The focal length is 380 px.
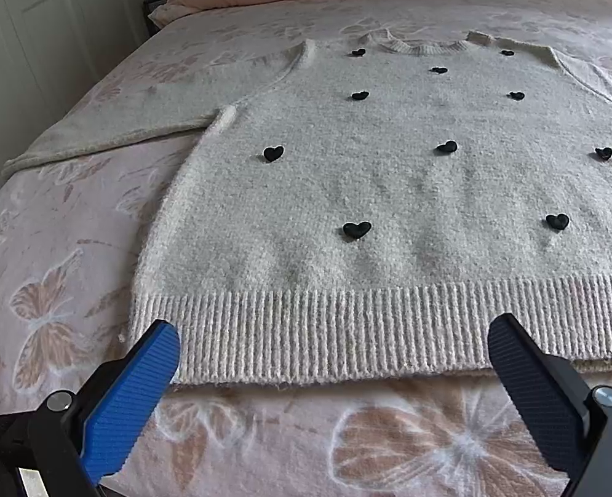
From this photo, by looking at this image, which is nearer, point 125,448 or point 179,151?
point 125,448

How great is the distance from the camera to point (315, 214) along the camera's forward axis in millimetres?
287

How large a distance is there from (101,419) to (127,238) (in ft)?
0.90

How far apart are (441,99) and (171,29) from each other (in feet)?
2.49

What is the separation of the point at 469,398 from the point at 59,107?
150.7 cm

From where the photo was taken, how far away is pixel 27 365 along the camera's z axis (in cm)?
23.7

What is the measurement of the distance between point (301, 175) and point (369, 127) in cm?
9.2

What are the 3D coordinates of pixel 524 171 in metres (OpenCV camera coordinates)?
(0.184, -0.062, 0.279)

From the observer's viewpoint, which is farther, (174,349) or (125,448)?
(174,349)

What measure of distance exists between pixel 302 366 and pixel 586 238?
0.22 metres

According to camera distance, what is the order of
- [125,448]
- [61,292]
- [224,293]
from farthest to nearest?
1. [61,292]
2. [224,293]
3. [125,448]

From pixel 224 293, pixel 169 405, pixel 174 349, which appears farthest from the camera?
pixel 224 293

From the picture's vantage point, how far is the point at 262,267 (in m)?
0.26

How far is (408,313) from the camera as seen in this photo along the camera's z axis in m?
0.22

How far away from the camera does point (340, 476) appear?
0.18 metres

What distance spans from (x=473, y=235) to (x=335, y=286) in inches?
4.02

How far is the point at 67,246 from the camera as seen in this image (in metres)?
0.32

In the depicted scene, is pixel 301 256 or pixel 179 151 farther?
pixel 179 151

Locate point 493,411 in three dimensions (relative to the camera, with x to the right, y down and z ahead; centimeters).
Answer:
(10.0, 9.3, 17.7)

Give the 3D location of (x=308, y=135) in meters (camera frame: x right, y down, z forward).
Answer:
(0.002, -0.111, 0.361)

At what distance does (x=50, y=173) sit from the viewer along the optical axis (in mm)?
420

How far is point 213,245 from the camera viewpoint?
0.28 meters

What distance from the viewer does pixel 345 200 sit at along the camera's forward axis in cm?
29.2
